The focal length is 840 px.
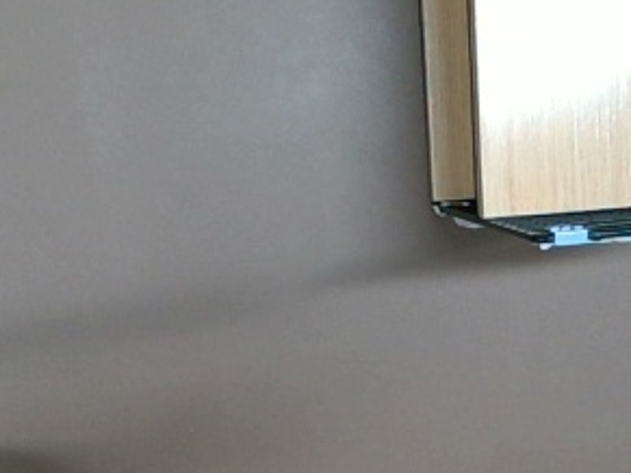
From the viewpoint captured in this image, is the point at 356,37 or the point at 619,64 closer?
the point at 619,64

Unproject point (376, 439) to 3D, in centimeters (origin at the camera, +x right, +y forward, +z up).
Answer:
(4.8, 65.7, -16.2)

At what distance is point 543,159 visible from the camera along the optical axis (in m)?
0.48

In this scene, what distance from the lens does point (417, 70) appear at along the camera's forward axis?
2.070 feet

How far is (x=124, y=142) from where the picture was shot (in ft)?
2.05

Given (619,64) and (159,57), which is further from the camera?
(159,57)

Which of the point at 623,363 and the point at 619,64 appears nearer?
the point at 619,64

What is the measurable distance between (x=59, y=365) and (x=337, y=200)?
250 millimetres

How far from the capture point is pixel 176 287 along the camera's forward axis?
25.11 inches

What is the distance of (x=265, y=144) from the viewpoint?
0.63m

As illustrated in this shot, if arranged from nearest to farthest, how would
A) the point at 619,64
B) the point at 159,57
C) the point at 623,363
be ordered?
the point at 619,64 < the point at 159,57 < the point at 623,363

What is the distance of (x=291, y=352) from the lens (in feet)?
2.12

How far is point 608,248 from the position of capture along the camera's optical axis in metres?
0.65

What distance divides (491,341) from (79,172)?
341 mm

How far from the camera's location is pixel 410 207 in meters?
0.64

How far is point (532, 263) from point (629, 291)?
0.266 feet

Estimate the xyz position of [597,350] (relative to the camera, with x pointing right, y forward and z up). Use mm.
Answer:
(222, 659, -90)

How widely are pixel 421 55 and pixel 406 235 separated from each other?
0.13 meters

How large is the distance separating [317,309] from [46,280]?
0.684ft

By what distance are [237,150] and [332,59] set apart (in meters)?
0.10

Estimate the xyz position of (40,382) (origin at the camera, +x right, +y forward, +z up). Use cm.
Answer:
(-21.6, 63.9, -11.5)

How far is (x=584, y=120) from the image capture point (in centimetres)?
48.6

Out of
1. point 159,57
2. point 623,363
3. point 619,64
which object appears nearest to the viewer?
point 619,64
